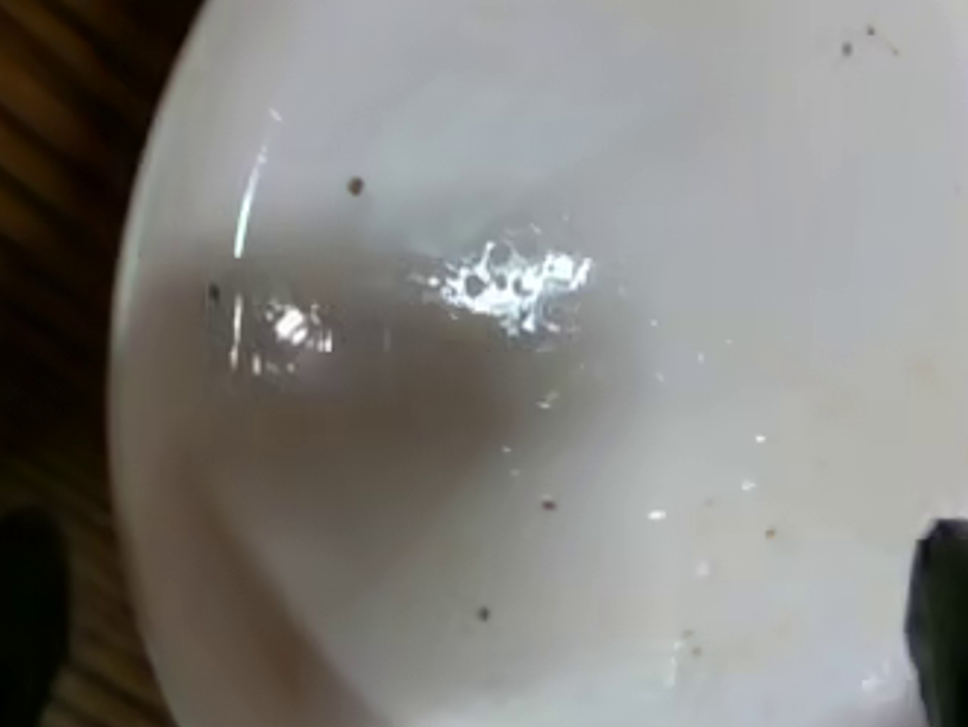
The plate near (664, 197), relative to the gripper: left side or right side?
right
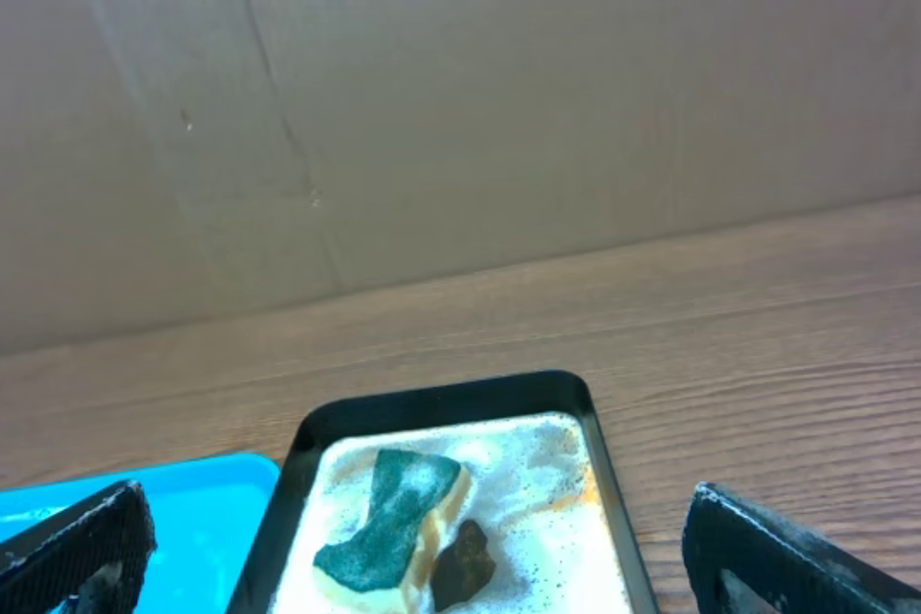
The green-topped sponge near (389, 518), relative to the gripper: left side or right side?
left
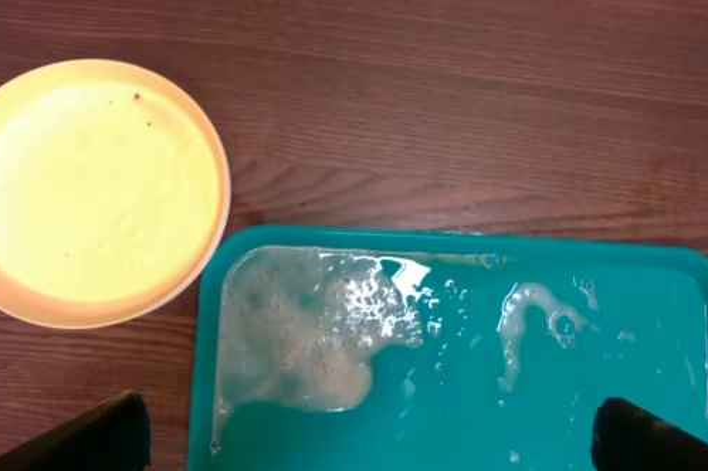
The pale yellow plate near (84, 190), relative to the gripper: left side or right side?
left
